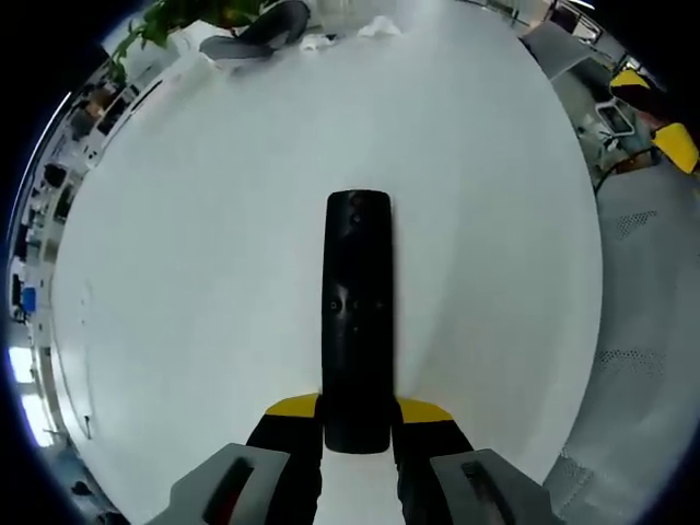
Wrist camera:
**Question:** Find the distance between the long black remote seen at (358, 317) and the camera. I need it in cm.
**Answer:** 10.9 cm

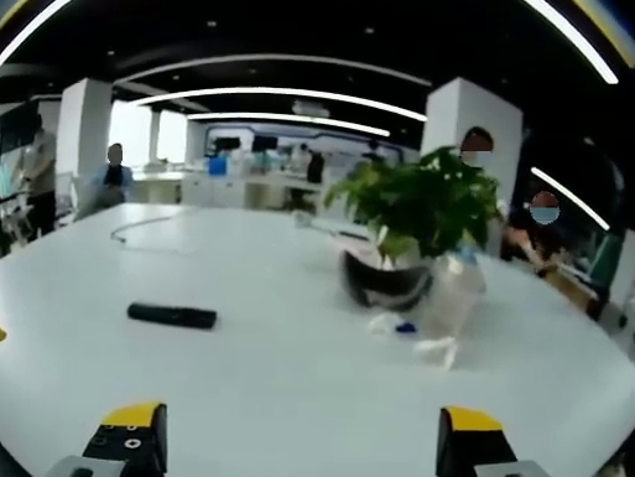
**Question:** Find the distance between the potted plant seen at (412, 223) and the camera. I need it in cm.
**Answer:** 45.8 cm

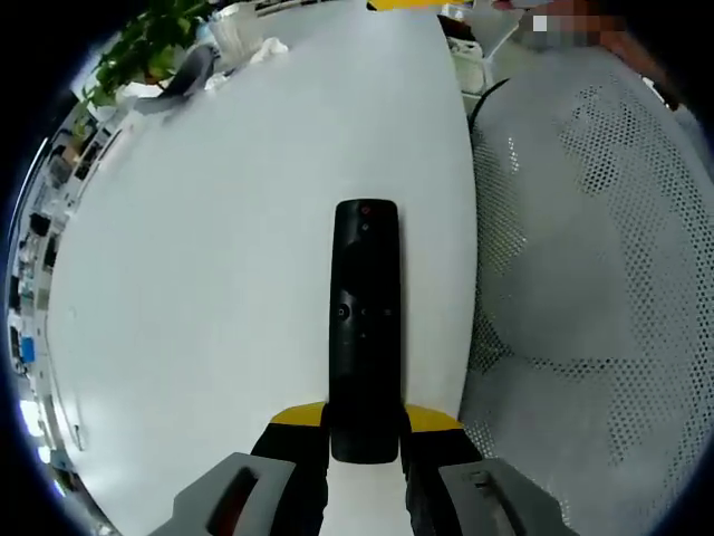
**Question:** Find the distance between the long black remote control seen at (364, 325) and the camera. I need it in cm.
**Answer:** 10.9 cm

